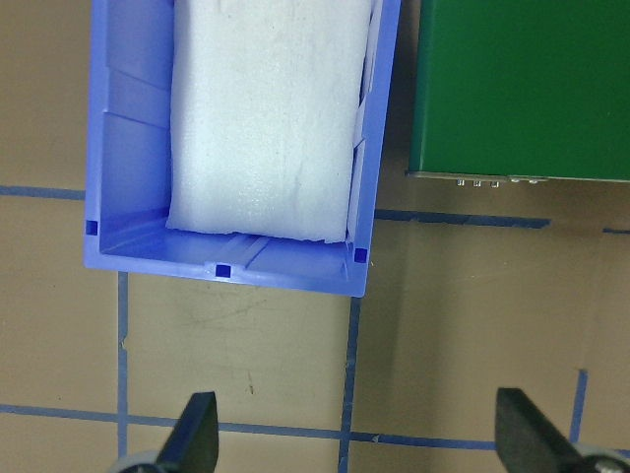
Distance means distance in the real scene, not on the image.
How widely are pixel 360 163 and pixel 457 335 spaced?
0.228 meters

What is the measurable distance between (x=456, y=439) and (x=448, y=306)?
14.6cm

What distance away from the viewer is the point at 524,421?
0.124 m

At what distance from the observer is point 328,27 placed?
39.4cm

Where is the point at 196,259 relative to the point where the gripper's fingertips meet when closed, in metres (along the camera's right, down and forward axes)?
(-0.102, -0.042, 0.178)

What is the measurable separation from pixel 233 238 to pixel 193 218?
0.043m

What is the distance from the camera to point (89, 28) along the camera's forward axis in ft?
1.419

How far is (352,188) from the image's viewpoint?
38.9 cm

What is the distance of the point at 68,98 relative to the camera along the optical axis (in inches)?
17.42

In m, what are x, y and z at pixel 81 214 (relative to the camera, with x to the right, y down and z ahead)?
(-0.238, -0.024, 0.459)

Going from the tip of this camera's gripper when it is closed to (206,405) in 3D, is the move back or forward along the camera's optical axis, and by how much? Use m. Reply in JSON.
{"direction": "back", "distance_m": 0.025}

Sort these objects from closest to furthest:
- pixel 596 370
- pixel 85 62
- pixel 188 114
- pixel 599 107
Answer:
pixel 599 107
pixel 188 114
pixel 85 62
pixel 596 370

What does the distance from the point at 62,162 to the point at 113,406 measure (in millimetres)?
260

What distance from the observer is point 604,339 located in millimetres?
464

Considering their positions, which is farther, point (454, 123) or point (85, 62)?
point (85, 62)

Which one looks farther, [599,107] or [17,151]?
[17,151]

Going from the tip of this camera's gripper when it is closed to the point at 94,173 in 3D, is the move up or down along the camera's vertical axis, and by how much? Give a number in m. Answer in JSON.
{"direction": "up", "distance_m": 0.102}

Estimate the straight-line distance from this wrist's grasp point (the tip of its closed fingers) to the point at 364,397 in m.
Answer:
0.339

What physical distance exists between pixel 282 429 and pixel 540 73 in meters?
0.416

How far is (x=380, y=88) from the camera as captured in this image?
0.300m

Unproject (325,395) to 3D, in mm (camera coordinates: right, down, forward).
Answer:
(8, 165, 479)

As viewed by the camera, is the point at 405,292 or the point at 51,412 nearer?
the point at 405,292

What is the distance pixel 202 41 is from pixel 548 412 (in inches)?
19.62

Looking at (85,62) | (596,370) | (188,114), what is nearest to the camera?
(188,114)

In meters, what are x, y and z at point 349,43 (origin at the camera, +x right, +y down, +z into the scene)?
(0.028, -0.168, 0.395)

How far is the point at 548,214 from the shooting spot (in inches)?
17.57

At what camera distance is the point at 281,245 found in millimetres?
412
